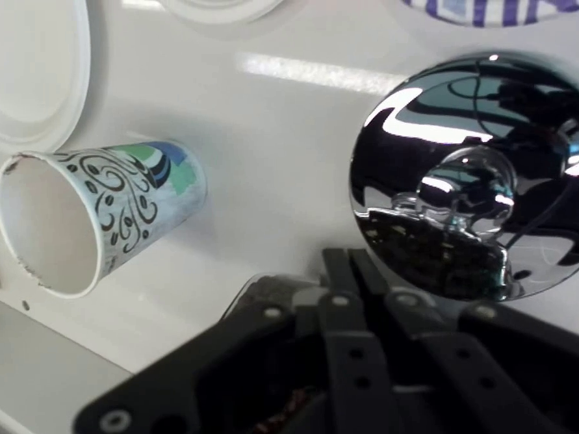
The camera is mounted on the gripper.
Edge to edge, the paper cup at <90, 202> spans 3 inches.
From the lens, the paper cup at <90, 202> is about 10 inches away.
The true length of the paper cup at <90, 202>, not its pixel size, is 5 inches.
